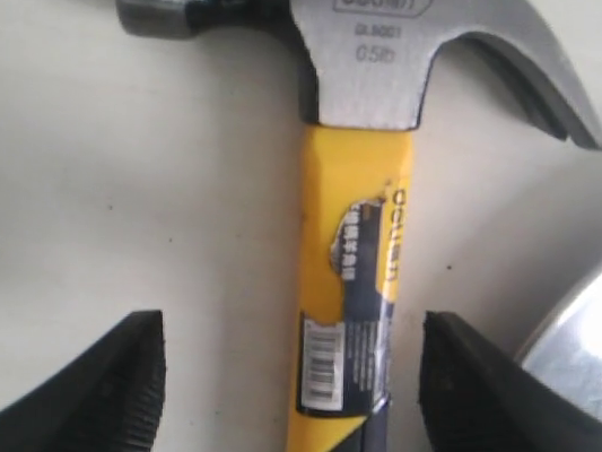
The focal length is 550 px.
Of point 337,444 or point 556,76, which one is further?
point 337,444

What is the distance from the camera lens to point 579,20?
13.9cm

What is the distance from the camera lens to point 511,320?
0.530 ft

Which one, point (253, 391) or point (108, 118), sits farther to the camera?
point (253, 391)

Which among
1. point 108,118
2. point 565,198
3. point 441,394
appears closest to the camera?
point 441,394

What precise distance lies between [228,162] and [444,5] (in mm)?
61

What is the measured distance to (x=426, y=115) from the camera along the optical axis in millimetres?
141

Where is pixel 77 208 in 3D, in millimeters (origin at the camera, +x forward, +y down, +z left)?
(136, -4, 55)

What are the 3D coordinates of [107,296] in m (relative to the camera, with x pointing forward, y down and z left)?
(0.143, 0.018, 0.049)

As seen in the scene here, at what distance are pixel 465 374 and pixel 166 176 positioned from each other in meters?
0.082

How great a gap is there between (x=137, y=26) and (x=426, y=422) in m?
0.099

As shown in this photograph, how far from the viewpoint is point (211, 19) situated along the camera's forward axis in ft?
0.360

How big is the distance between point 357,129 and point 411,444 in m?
0.102

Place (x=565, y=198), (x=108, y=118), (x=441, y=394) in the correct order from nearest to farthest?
(x=441, y=394)
(x=108, y=118)
(x=565, y=198)

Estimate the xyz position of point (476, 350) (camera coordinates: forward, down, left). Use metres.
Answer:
(0.099, 0.022, -0.031)

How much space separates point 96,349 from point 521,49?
10.0 cm

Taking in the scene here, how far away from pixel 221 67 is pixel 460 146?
6.4cm

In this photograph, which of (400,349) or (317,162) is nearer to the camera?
(317,162)

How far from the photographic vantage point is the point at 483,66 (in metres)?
0.139

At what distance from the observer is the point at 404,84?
114 millimetres

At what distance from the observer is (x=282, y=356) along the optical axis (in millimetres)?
155

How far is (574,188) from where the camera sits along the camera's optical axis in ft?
0.500

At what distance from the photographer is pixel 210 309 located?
14.8cm
